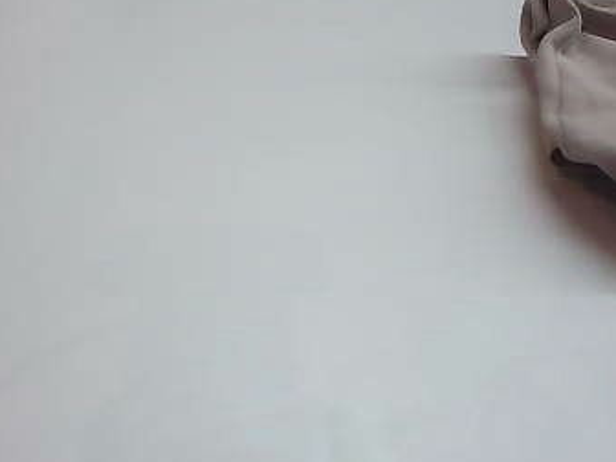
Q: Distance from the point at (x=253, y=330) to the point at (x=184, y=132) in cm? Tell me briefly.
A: Best guess: 13.5 cm.
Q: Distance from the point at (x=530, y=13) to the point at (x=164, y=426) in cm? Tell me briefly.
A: Best guess: 31.9 cm.
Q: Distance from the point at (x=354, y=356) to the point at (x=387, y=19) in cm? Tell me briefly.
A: Best guess: 28.5 cm.
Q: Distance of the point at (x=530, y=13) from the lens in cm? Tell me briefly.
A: The camera is 46.1 cm from the point at (x=530, y=13).
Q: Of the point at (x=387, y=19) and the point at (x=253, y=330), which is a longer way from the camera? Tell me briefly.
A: I think the point at (x=387, y=19).
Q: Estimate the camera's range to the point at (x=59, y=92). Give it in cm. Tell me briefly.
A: It's about 41.6 cm away.
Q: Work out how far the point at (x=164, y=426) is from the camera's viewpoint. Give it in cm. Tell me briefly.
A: Around 25.8 cm.
